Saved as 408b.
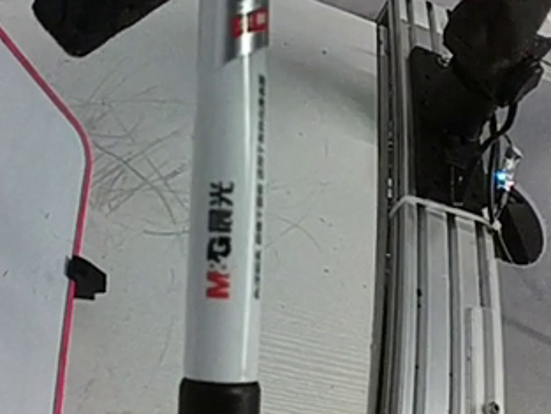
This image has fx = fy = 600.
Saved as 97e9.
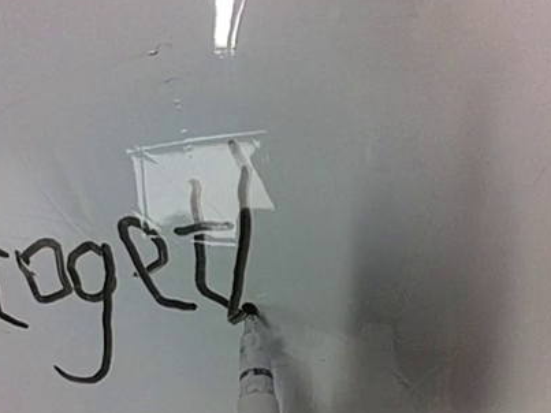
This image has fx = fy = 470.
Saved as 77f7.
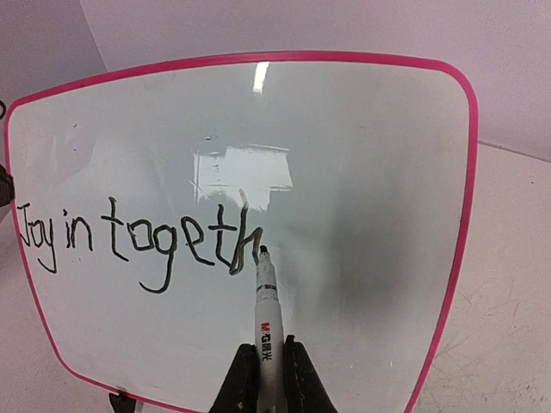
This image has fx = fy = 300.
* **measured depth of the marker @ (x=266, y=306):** 0.106m.
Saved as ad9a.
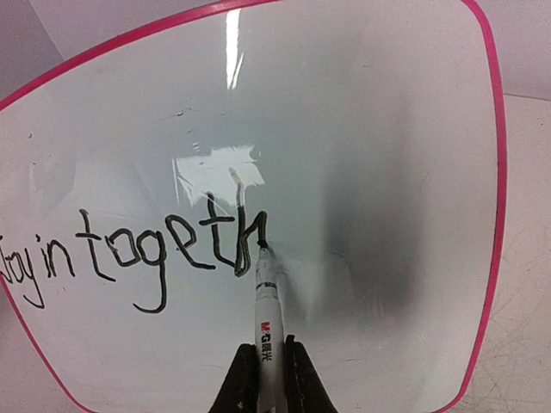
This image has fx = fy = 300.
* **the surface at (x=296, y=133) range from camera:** 0.123m.
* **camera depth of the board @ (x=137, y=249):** 0.147m.
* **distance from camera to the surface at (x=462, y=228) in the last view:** 0.126m.
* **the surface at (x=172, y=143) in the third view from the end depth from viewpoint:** 0.131m.
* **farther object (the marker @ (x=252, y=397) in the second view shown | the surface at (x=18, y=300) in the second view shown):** The surface at (x=18, y=300) in the second view shown.
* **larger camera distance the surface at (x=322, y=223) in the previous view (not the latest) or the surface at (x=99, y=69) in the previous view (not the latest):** The surface at (x=99, y=69) in the previous view (not the latest).
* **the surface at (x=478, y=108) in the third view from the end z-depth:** 0.122m.
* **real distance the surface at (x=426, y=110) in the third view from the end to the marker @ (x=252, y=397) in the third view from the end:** 0.087m.
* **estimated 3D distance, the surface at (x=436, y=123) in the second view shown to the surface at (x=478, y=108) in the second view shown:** 0.013m.
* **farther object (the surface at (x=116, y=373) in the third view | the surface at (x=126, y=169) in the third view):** The surface at (x=116, y=373) in the third view.
